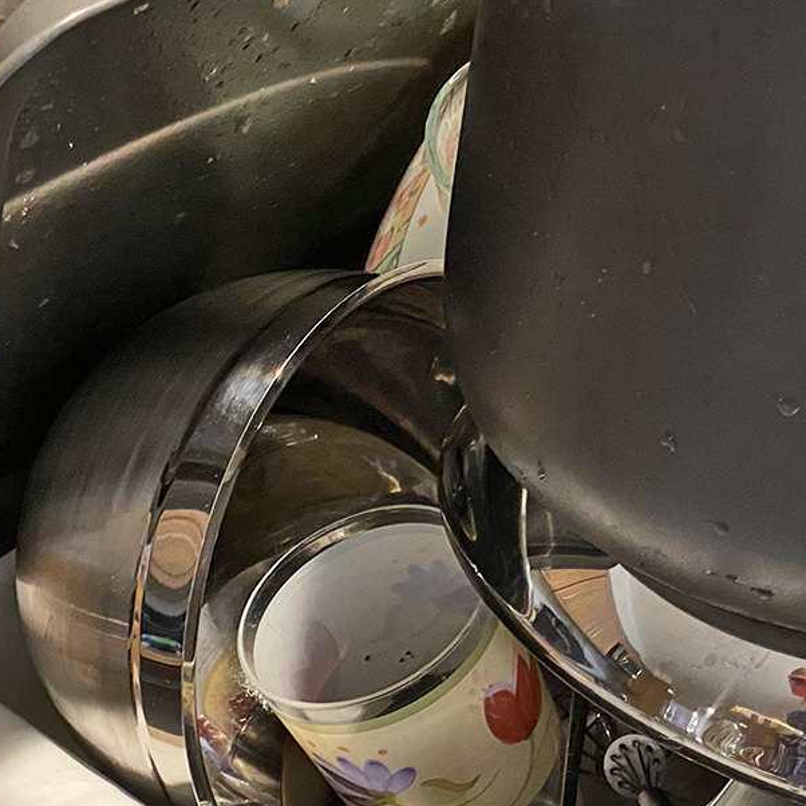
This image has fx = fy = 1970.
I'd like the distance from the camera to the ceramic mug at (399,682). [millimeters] Roughly 664 mm.
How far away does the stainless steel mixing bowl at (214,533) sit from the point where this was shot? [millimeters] Close to 627 mm.
